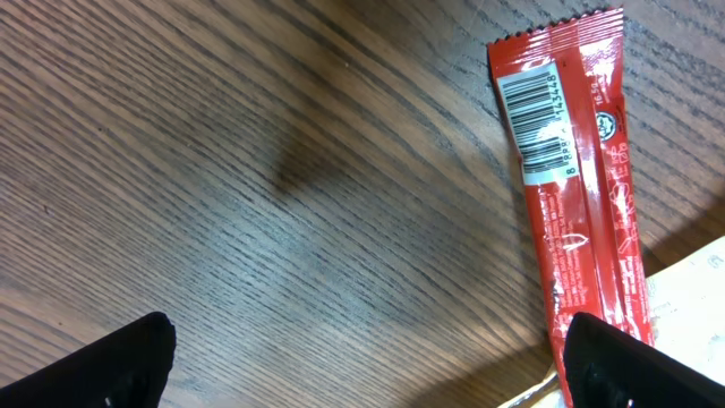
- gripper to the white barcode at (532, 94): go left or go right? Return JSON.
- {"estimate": "right"}
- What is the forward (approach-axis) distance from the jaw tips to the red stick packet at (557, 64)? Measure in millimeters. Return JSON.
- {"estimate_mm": 37}
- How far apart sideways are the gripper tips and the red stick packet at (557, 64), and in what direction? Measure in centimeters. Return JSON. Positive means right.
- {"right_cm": 5.4}
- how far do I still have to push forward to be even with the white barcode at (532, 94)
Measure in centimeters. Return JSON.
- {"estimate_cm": 3.6}
